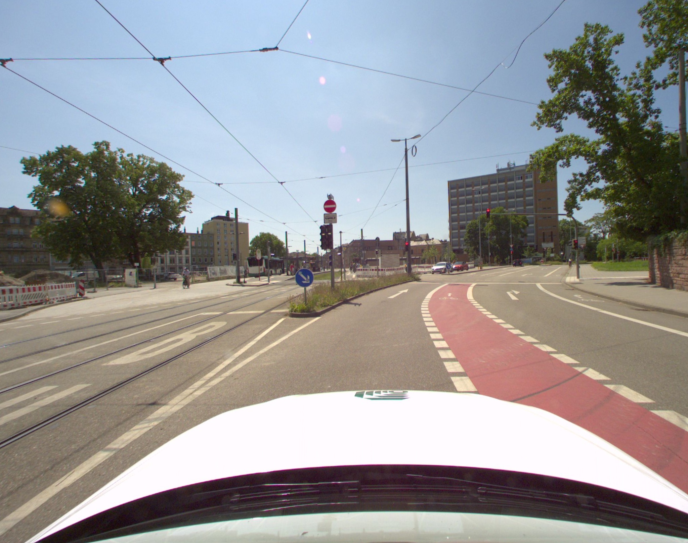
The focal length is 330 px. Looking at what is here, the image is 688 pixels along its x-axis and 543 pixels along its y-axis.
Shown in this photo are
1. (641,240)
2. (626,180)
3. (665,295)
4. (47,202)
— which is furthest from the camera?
(47,202)

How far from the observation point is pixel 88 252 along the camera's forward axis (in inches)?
1947

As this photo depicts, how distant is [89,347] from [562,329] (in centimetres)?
1010

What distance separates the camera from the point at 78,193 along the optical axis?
47506 millimetres

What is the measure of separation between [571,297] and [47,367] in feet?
54.0

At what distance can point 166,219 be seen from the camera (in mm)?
56741

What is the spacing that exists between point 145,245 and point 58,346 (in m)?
52.0

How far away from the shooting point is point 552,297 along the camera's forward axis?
13505mm

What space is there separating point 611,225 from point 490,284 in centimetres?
1063

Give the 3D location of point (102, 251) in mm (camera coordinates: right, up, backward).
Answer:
(-33853, 2799, -50264)

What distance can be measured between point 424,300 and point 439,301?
2.30 feet

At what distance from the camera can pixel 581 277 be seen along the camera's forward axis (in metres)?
26.2

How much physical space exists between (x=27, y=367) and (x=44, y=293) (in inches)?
708

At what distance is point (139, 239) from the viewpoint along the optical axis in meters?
51.9

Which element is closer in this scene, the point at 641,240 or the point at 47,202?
the point at 641,240

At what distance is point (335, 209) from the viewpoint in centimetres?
1464

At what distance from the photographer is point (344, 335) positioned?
23.7 feet

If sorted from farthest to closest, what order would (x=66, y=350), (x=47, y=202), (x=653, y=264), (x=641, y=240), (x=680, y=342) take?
(x=47, y=202)
(x=641, y=240)
(x=653, y=264)
(x=66, y=350)
(x=680, y=342)

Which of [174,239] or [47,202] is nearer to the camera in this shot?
[47,202]

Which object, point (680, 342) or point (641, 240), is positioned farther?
point (641, 240)

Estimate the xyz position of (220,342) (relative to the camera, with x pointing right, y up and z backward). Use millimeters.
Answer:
(-2472, -1437, -7022)

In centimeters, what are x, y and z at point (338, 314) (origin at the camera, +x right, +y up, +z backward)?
(-11, -133, -1017)

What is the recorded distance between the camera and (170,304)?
635 inches
